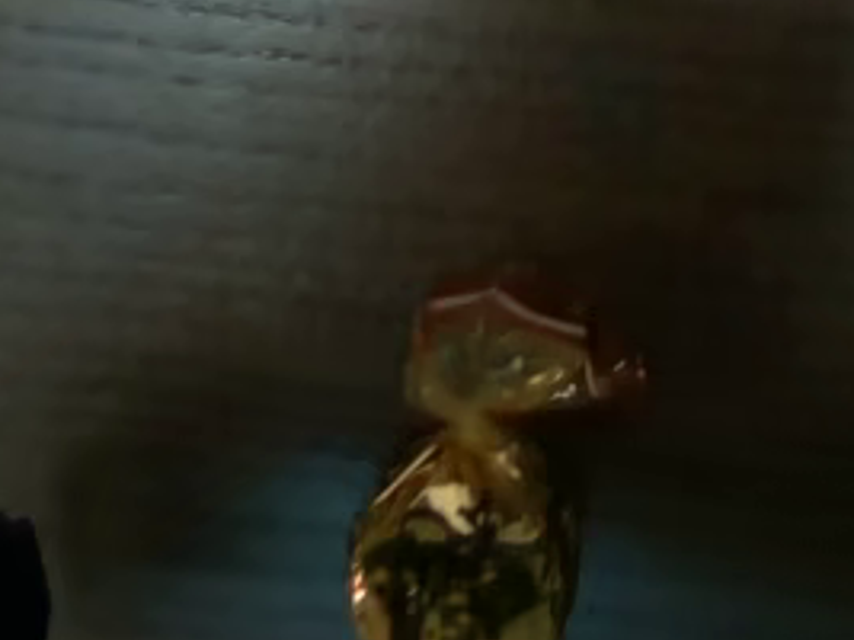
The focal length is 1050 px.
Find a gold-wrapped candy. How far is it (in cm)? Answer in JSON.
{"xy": [478, 520], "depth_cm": 8.9}
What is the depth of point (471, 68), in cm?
9.2
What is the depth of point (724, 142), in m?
0.093
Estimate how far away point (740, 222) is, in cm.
9.4
